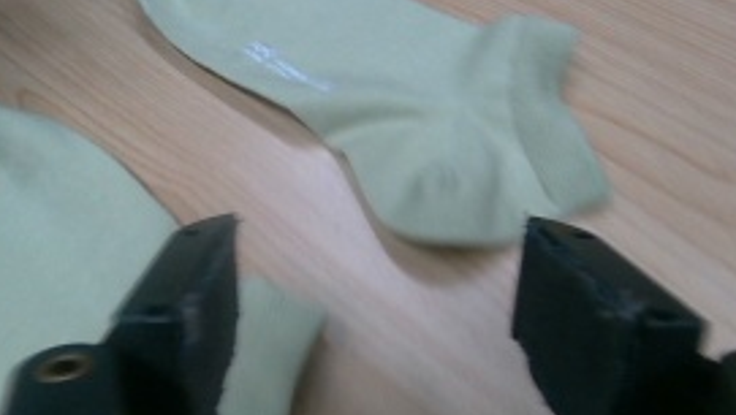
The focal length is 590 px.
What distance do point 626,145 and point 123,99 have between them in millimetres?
173

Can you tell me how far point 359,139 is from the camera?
19.8 cm

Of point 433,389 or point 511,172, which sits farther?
point 511,172

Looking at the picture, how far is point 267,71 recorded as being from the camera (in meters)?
0.22

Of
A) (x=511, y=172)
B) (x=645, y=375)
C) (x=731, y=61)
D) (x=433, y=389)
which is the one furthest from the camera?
(x=731, y=61)

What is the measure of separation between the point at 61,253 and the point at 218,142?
6.2 centimetres

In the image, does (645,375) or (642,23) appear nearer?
(645,375)

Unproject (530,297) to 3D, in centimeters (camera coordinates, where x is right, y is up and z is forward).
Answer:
(2.6, -1.5, 9.8)

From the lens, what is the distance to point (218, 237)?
9.2cm

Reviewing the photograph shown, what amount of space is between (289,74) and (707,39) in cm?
15.1

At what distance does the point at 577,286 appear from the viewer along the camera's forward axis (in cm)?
8.4

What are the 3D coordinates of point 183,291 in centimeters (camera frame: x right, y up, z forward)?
(-2.4, -1.1, 7.3)

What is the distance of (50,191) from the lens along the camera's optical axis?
0.611ft

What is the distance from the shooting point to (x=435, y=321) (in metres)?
0.17

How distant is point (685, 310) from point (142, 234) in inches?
5.92

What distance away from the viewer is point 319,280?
172 mm

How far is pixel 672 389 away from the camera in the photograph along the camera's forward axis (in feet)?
0.24

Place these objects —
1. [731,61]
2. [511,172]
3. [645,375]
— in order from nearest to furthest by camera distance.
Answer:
[645,375] < [511,172] < [731,61]

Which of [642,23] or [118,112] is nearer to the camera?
[118,112]

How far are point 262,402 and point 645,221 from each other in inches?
4.88

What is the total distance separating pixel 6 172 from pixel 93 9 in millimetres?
82

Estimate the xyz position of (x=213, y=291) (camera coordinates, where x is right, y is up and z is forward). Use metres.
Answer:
(-0.022, -0.012, 0.081)

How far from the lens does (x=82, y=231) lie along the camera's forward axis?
0.585ft
